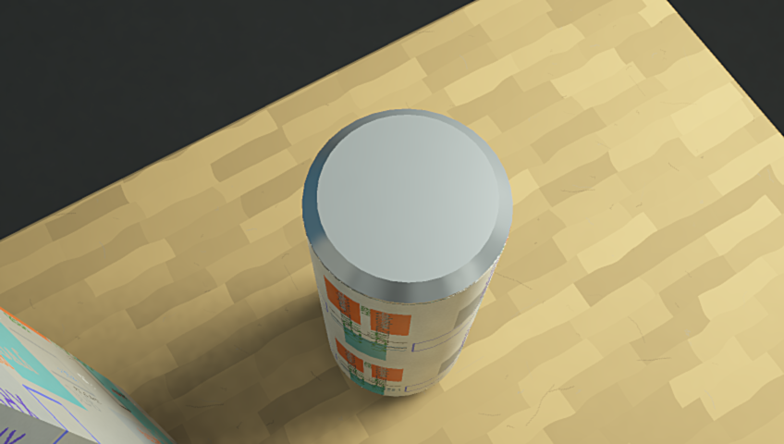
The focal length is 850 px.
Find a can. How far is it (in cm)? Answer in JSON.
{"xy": [403, 243], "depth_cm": 20.5}
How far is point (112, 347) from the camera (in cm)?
32.9
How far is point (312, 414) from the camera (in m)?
0.321
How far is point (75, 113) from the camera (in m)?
1.157
